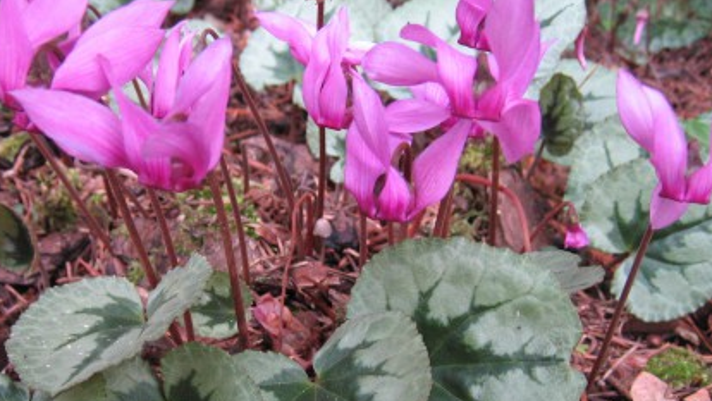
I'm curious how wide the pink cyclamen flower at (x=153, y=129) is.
The real-world width of the pink cyclamen flower at (x=153, y=129) is close to 3.9 centimetres.
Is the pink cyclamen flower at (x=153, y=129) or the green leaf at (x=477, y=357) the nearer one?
In the comparison between the pink cyclamen flower at (x=153, y=129) and the green leaf at (x=477, y=357), the closer to the camera is the pink cyclamen flower.
